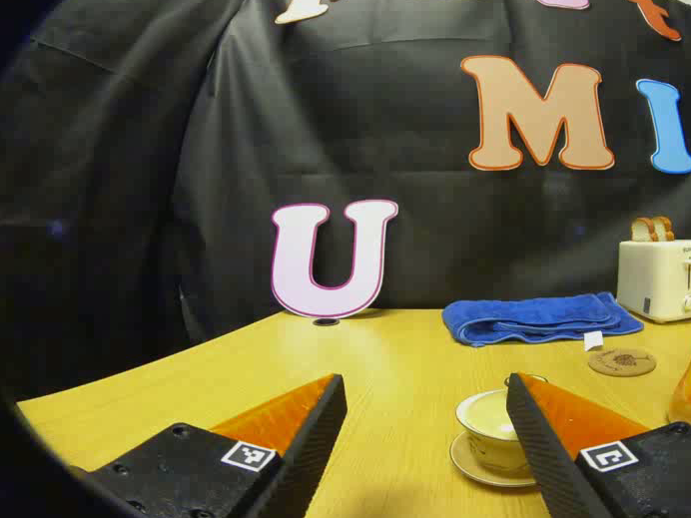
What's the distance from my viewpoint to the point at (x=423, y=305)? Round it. About 67 centimeters.
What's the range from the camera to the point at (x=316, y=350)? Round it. The depth is 45 centimeters.
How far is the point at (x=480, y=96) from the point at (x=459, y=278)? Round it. Looks like 46 centimeters.
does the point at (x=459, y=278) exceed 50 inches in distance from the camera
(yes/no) no
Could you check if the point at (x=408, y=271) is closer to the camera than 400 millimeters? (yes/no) no
